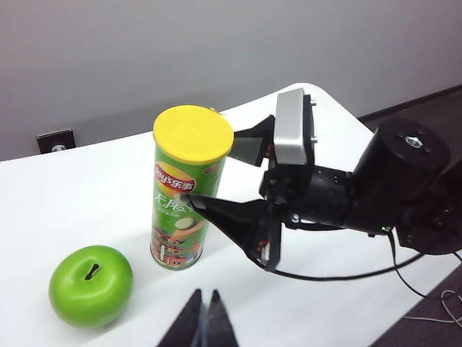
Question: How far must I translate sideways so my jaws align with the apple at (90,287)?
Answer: Measured left/right from the fingertips, the apple at (90,287) sits 13.5 centimetres left.

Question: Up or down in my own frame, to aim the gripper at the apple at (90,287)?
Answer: To aim directly at the apple at (90,287), the end effector must shift, in its own frame, down.

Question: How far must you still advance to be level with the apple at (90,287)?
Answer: The forward distance from the fingertips along the approach axis to the apple at (90,287) is 17.1 centimetres.

